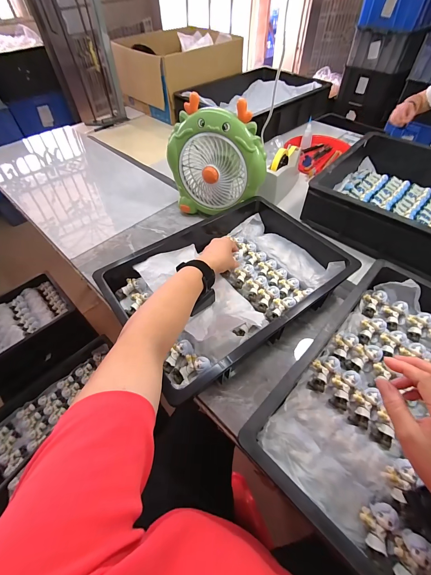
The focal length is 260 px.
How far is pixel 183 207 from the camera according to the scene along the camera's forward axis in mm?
729

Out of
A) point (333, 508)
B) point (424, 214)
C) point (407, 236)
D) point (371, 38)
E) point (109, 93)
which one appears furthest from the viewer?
point (371, 38)

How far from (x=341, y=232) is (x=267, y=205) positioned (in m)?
0.20

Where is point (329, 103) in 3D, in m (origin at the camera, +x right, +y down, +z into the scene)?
(0.918, -1.483, 2.057)

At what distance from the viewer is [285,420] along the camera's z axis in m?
0.39

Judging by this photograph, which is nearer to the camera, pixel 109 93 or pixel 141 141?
pixel 109 93

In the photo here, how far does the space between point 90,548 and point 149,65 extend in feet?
4.83

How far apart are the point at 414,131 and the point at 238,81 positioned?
1.23 metres

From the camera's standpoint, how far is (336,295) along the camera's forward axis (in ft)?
1.88

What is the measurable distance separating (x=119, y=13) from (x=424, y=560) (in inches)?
113.33

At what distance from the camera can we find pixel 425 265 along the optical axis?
57.2 centimetres

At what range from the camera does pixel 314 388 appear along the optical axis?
41.2 centimetres

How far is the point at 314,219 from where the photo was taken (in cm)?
69.2

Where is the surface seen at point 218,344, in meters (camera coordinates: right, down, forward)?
(0.006, 0.100, 0.444)

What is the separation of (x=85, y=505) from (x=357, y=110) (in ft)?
8.09

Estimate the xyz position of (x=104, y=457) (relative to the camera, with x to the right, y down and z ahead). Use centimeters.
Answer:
(-8.8, 13.4, 20.1)

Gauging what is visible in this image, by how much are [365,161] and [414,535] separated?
92.6cm

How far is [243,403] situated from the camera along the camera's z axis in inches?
17.24

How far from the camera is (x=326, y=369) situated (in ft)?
1.37

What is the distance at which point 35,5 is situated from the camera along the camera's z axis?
4.506 ft

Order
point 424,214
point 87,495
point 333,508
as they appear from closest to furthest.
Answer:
point 87,495
point 333,508
point 424,214

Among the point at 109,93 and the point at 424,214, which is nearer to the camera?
the point at 424,214

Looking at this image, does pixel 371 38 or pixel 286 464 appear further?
pixel 371 38
